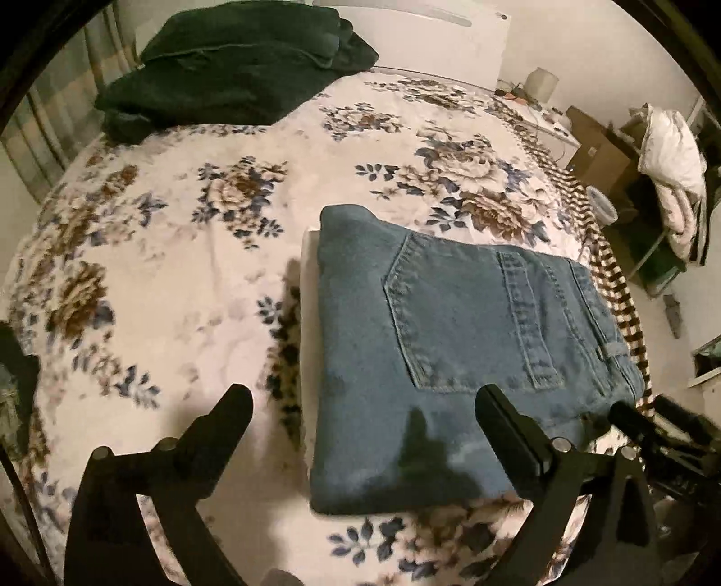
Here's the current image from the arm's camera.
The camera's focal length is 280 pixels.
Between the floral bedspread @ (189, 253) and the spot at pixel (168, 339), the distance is 5.9 inches.
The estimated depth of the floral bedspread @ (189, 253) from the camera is 14.5 inches.
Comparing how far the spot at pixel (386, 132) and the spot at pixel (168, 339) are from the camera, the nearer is the spot at pixel (168, 339).
